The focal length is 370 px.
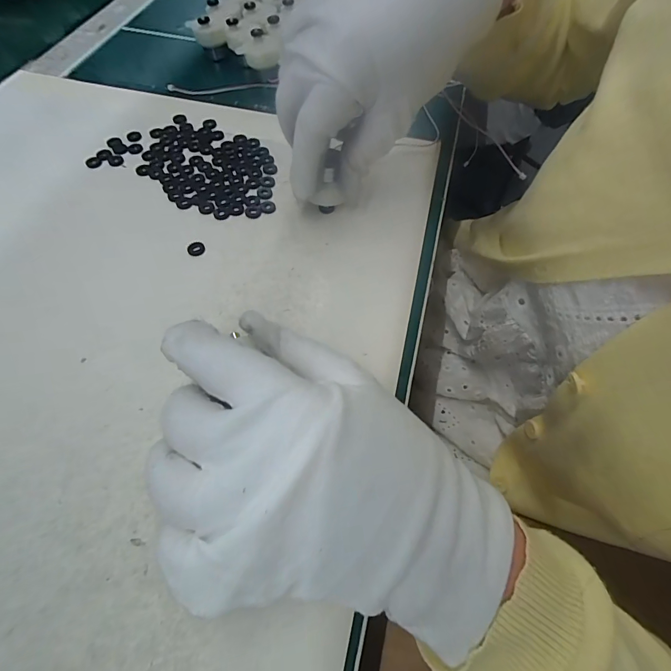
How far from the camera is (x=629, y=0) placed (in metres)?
0.215

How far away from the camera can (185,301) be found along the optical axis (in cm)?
21.7

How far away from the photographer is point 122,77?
331 millimetres

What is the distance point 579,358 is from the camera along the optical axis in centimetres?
19.3

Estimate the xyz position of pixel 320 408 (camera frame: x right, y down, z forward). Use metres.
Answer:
(-0.005, 0.026, 0.131)

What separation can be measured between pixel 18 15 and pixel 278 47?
33.1 centimetres

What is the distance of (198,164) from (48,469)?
0.218 metres

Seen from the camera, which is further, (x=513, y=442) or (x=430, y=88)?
(x=513, y=442)

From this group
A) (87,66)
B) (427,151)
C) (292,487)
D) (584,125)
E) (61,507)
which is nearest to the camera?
(292,487)

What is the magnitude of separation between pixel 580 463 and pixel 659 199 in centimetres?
13.9

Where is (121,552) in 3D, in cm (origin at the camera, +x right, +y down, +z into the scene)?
(-9.1, 9.3, 15.6)

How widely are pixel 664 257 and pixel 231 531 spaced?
0.201 meters

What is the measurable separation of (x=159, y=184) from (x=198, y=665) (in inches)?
10.84

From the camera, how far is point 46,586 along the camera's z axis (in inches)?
5.89

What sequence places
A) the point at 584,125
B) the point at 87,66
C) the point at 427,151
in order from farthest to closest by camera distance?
the point at 87,66 → the point at 427,151 → the point at 584,125

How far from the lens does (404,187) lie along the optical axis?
268mm

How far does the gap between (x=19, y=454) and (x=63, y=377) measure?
40 mm

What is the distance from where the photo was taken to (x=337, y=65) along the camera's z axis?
17.7cm

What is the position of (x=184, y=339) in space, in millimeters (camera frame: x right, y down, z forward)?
(-66, 2, 158)

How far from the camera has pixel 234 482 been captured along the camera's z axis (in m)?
0.125

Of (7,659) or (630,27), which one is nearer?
(7,659)

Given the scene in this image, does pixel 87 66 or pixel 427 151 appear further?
pixel 87 66

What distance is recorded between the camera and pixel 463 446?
0.305m
